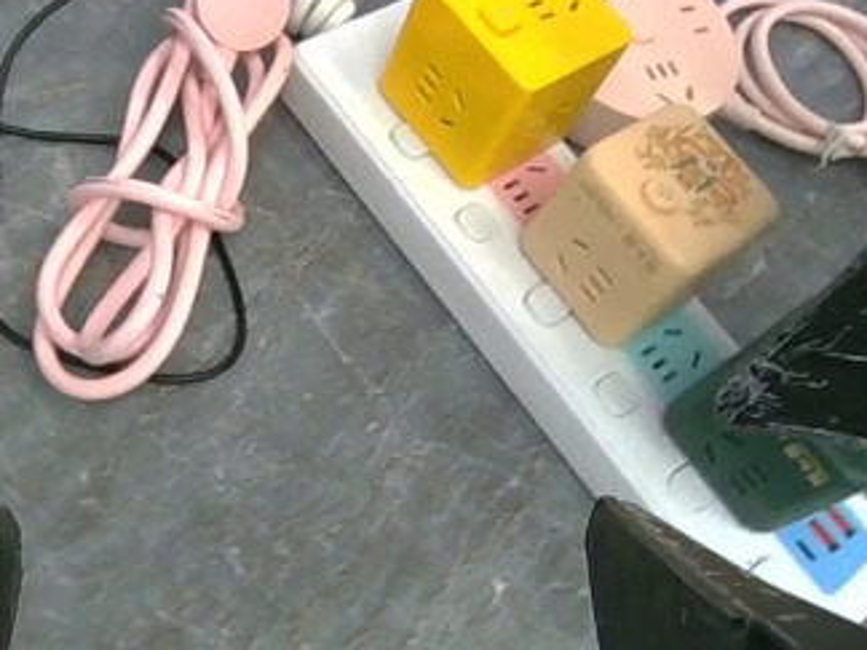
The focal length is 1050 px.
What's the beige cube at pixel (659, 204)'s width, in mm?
76 mm

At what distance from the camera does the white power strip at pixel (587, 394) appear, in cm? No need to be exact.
38 cm

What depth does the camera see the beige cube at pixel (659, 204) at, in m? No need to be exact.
0.34 m

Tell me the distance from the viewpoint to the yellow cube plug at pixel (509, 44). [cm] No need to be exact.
36 cm

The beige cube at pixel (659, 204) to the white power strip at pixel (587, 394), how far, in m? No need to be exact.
0.07 m

